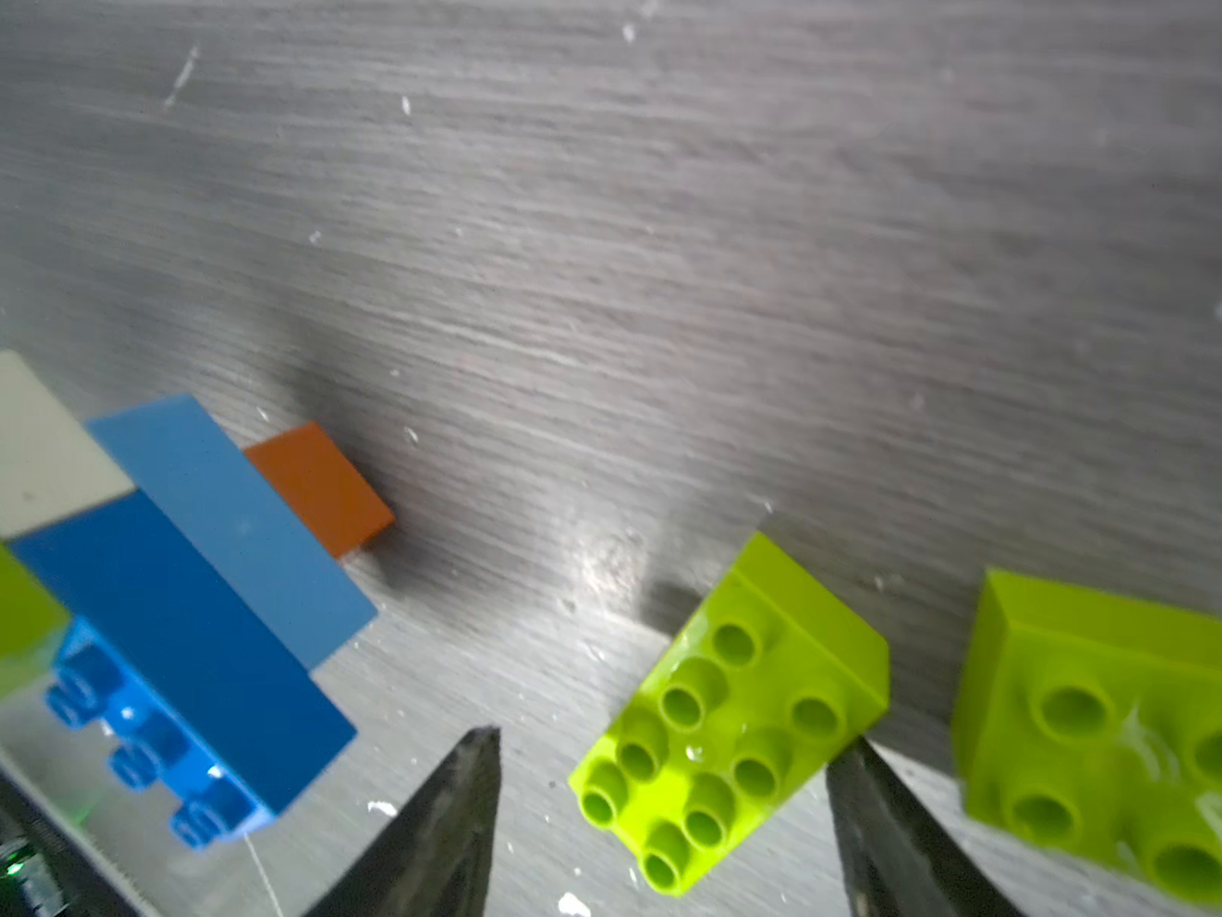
> If the camera wanted to lean toward the square lime-green brick near column 1123, row 738, which way would it lean, left or right?
right
> If a laser pointer's dot moved from the long lime-green brick near column 735, row 730 to the square lime-green brick near column 1123, row 738 on a screen displaying this picture, would it travel left or right?
right
